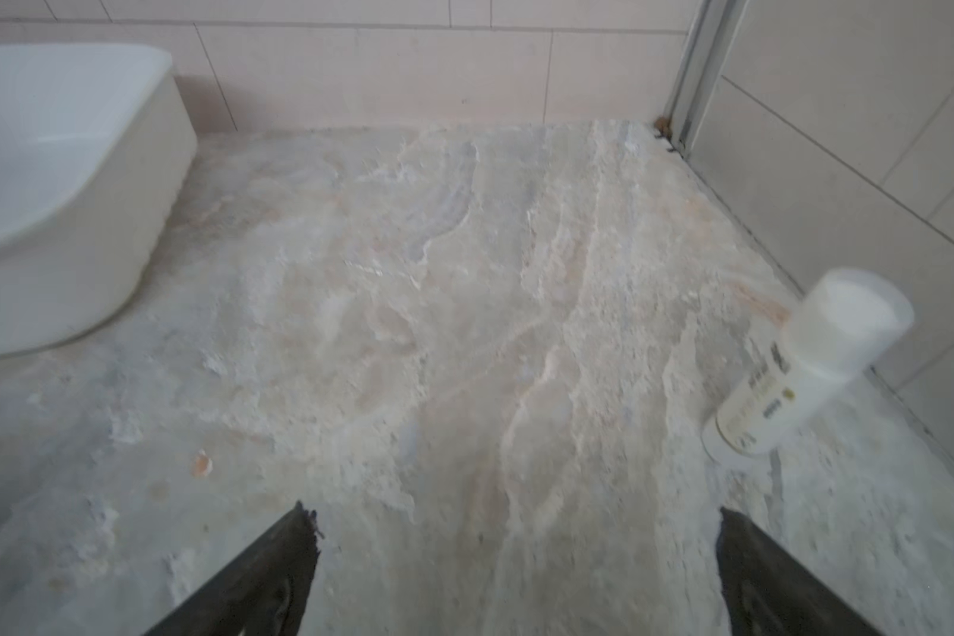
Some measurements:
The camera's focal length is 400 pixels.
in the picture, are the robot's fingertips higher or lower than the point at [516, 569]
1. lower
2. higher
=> 2.
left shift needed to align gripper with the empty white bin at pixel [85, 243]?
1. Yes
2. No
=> 1.
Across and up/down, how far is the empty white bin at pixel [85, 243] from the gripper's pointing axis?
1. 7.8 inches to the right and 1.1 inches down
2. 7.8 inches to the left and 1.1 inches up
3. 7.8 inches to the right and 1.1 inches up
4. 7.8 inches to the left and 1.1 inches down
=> 2.
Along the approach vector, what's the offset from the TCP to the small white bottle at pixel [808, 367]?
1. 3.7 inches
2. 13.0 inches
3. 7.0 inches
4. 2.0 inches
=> 4.
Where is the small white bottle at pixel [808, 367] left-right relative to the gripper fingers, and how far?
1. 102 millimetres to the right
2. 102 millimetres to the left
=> 1.
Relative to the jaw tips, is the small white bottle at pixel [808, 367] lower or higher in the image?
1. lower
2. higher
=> 2.
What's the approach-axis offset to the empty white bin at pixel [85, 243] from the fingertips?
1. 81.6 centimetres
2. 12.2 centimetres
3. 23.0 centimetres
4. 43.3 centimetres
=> 2.
